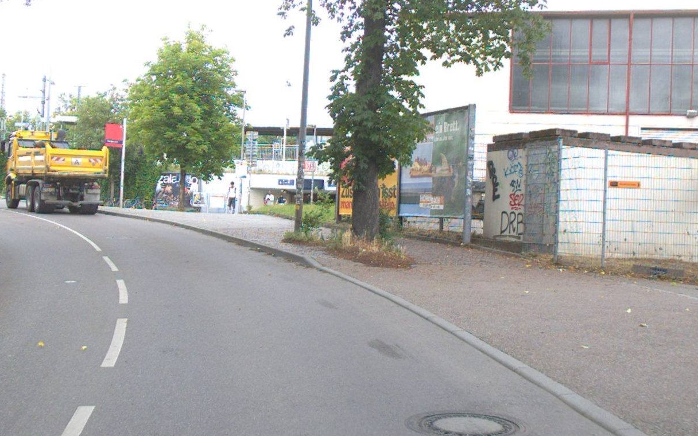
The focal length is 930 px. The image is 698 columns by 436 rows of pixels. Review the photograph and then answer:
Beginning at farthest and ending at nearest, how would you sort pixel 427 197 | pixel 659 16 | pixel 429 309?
pixel 659 16 → pixel 427 197 → pixel 429 309

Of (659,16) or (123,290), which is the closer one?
(123,290)

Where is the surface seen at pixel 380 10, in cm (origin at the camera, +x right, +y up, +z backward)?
(65, 417, -1942)

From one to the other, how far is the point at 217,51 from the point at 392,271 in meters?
41.6

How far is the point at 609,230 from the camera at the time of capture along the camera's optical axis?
832 inches

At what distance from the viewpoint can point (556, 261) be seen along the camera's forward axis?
62.9ft

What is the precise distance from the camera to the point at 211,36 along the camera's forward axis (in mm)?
56158

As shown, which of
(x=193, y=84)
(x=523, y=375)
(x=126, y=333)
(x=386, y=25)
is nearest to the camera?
(x=523, y=375)

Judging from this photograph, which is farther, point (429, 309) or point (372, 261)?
point (372, 261)

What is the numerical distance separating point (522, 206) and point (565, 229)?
1527mm

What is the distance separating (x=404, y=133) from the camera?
18781 millimetres

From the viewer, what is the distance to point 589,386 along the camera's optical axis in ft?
24.2

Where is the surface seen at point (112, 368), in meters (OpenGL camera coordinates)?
(-2.05, -1.25, -7.99)

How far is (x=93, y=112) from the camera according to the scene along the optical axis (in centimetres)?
6907

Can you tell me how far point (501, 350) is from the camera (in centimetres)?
891

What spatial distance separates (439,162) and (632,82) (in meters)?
19.7

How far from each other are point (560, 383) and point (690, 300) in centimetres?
716

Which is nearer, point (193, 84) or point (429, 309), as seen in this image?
point (429, 309)

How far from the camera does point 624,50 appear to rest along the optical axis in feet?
135

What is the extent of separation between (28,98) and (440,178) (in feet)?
106

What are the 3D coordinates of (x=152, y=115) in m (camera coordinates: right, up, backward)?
(-11.27, 5.62, -52.52)

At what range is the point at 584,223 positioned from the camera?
20872 mm

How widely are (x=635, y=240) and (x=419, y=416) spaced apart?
16069 mm
